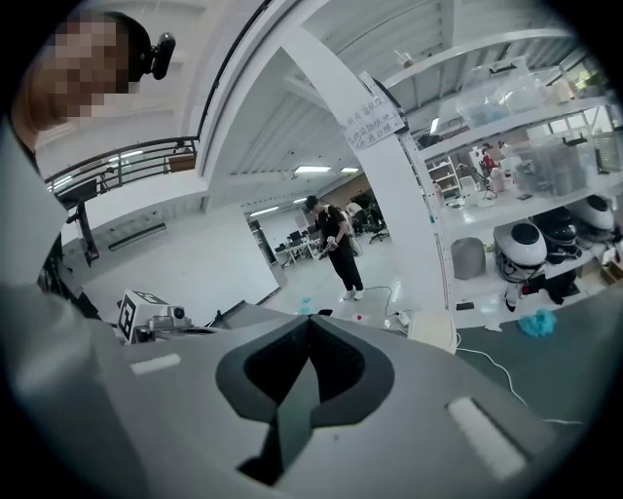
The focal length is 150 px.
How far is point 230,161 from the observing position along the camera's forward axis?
5.919ft

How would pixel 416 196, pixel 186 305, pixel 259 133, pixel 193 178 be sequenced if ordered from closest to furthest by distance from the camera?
pixel 416 196 → pixel 259 133 → pixel 193 178 → pixel 186 305

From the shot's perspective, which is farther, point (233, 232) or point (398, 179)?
point (233, 232)

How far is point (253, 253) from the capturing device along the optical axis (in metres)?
3.860

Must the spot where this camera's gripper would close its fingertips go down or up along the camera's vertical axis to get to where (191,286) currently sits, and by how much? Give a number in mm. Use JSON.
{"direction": "down", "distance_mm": 876}

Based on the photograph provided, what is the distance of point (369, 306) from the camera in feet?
6.157

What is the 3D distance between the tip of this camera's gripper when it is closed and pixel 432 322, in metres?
0.791

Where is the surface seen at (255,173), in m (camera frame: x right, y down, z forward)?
(-1.236, -1.557, 2.952)

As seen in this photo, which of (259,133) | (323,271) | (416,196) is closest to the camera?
(416,196)

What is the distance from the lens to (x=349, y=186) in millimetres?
4755

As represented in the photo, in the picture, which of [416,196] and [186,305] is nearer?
[416,196]

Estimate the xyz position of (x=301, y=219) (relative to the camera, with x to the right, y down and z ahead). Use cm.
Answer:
(-36.4, -87.7, 515.8)

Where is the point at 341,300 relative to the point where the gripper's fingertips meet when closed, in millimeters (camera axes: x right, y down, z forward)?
(506, 893, 2245)

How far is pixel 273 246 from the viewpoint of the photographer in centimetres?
481.1

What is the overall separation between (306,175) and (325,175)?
868mm

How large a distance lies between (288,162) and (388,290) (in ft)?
10.616

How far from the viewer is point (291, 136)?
2183mm

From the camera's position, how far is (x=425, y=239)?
61.9 cm

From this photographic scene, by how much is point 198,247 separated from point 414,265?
3.897 m

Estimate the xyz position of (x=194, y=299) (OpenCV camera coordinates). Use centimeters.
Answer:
(-262.1, 123.7, 265.7)

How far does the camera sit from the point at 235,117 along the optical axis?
3.561ft

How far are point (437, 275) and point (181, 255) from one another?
4.093 metres

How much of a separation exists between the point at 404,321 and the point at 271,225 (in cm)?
453.9

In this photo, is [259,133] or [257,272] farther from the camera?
[257,272]

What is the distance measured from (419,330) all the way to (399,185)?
69.8cm

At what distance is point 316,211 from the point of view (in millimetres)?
2050

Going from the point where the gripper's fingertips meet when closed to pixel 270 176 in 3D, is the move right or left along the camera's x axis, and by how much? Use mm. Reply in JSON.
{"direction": "left", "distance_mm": 961}
